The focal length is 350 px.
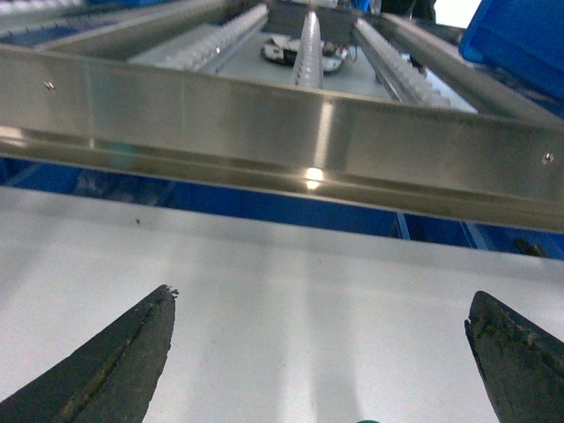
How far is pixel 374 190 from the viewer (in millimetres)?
335

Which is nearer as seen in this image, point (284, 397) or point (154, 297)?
point (154, 297)

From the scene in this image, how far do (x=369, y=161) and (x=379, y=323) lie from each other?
0.497 ft

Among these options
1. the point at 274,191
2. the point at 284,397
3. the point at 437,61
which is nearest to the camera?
the point at 284,397

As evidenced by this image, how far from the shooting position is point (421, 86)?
0.47 m

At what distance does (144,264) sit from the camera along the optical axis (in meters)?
0.35

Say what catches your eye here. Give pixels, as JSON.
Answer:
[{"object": "green button", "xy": [369, 419]}]

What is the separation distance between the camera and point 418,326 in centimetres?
33.3

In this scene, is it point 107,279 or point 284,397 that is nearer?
point 284,397

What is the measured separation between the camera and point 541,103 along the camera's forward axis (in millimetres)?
330

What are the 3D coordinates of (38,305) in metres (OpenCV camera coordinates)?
(-0.219, 0.077, 0.308)

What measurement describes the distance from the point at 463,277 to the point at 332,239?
14.9 centimetres

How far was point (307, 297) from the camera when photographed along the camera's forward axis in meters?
0.34

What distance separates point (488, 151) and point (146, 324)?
29.8 cm

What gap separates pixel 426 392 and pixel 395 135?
0.21 meters

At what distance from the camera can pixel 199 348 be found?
295 millimetres

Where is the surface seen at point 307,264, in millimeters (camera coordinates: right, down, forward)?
(21, 49, 372)

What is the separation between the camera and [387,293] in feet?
1.17
